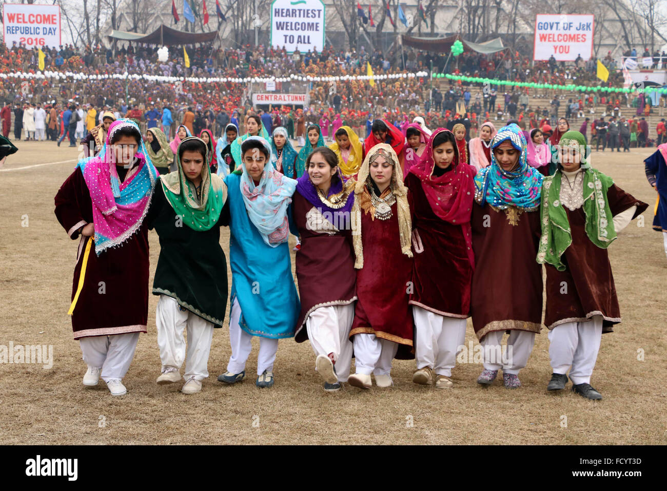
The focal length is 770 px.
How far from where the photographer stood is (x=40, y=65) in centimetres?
3275

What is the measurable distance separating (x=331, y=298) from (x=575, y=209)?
4.73 ft

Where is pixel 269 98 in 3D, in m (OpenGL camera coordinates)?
(-2.53, 5.83, -30.69)

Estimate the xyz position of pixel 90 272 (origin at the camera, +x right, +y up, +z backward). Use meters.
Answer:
(-1.32, -0.15, -4.21)

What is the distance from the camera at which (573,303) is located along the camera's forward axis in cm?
426

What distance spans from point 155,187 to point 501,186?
1.93 m

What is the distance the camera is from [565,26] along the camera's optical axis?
37.2 m

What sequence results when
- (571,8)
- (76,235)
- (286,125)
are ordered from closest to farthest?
(76,235) < (286,125) < (571,8)

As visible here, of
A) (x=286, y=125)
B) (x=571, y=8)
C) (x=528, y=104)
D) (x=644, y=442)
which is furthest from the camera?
(x=571, y=8)

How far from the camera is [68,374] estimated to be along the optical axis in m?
4.57

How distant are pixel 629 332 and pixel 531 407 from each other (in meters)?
2.00

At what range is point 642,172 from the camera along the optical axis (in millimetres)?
18594

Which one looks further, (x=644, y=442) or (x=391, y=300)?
(x=391, y=300)

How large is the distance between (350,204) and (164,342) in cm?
130

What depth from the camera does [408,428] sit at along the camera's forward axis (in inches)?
146

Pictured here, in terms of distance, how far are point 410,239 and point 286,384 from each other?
43.1 inches

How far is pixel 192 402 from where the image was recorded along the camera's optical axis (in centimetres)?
407

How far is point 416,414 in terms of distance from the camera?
3926mm

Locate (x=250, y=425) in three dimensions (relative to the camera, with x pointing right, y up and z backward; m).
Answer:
(-0.40, -0.86, -3.73)

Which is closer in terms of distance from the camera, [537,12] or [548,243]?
[548,243]

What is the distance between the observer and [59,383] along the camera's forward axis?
4375 mm

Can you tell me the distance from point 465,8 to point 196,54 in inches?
1020

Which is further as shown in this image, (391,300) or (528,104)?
(528,104)
